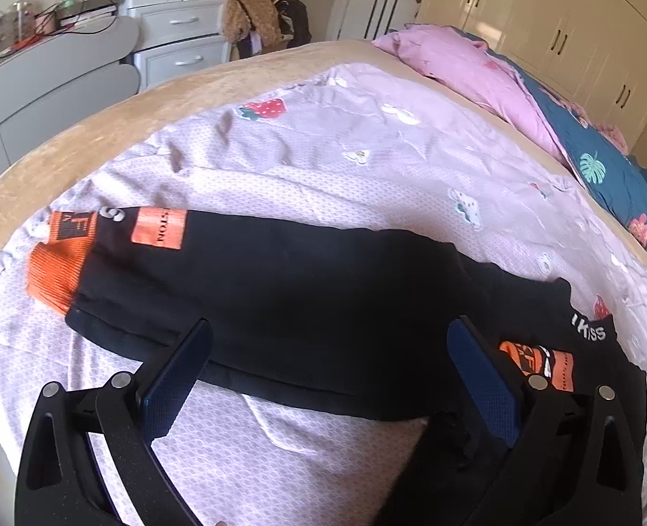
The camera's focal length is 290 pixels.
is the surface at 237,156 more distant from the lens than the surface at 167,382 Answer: yes
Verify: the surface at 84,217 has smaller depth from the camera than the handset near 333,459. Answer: not in view
